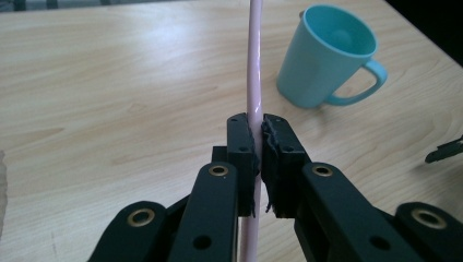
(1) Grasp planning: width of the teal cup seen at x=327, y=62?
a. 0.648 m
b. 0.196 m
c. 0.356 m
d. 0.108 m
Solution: d.
